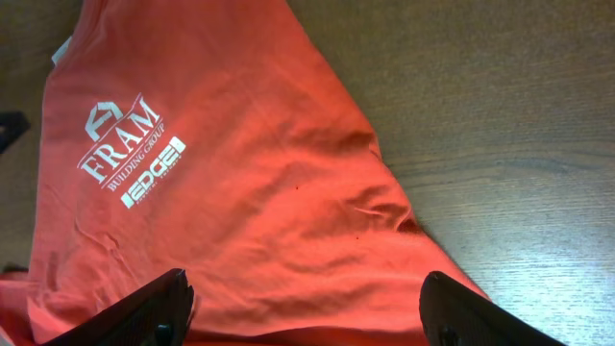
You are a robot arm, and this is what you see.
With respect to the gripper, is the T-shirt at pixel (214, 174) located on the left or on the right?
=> left
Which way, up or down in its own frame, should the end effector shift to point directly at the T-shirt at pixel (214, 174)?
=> down
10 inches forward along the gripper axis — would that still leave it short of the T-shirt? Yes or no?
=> no
